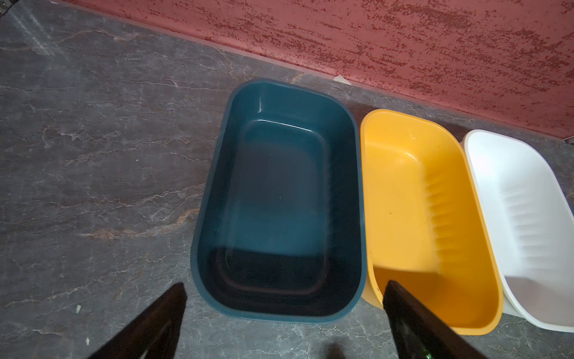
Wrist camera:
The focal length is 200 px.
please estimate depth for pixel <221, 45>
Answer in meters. 0.354 m
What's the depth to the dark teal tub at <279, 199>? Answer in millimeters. 269 mm
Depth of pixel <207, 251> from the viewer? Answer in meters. 0.202 m
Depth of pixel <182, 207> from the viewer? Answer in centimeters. 24.4 cm
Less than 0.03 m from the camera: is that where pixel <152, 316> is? No
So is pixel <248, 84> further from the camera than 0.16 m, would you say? Yes
